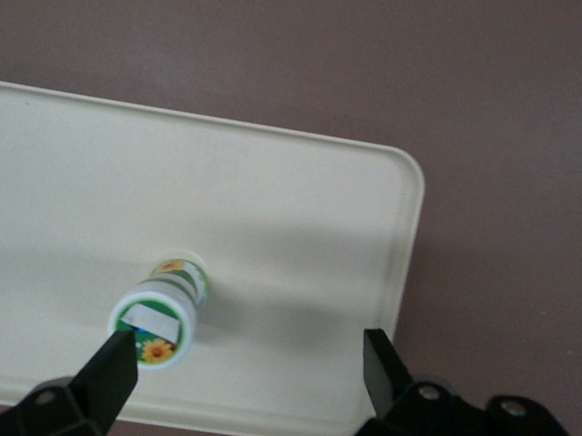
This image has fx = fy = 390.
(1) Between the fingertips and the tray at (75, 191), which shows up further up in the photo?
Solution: the tray at (75, 191)
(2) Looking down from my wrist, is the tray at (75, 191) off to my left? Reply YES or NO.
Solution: YES
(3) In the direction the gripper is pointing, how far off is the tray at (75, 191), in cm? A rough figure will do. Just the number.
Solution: 17
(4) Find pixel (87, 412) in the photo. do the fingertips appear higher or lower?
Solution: higher
